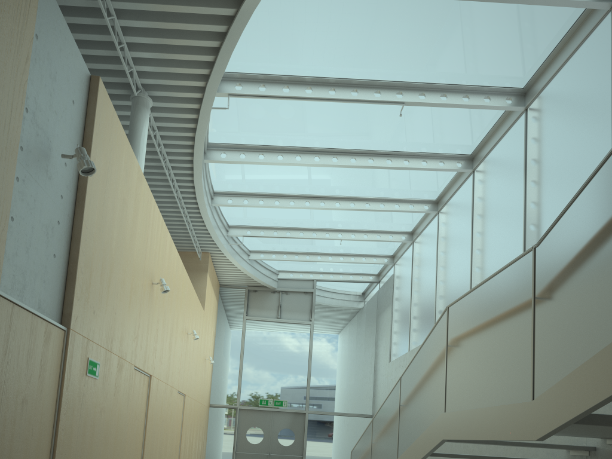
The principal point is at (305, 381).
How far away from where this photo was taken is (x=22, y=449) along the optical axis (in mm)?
3260

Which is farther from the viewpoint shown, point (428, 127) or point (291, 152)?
point (291, 152)

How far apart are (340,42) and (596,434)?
16.8ft

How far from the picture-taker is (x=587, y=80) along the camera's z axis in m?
5.50

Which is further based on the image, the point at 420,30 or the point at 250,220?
the point at 250,220

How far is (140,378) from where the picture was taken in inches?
246

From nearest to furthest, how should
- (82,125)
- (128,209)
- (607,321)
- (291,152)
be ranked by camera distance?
1. (607,321)
2. (82,125)
3. (128,209)
4. (291,152)

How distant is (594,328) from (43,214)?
345 centimetres

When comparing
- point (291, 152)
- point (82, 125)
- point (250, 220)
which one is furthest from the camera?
point (250, 220)

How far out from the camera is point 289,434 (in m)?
14.6

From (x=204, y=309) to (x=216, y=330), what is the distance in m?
2.97

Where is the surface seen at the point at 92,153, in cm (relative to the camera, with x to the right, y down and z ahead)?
(-169, -181, 402)

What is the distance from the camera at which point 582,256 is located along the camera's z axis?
9.07 feet

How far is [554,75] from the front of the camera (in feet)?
20.2

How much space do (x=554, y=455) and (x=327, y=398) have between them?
31.0ft

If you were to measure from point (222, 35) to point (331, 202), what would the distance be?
502cm

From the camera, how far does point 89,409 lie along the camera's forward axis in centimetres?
438

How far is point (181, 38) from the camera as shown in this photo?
5.18 meters

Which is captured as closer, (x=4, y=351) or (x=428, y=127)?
(x=4, y=351)

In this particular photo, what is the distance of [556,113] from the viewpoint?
240 inches

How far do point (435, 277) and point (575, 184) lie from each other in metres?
4.51

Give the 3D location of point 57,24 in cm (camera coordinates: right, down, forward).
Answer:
(-167, -240, 342)

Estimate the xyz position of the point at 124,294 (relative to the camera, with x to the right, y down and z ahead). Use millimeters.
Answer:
(-1853, -881, 5170)
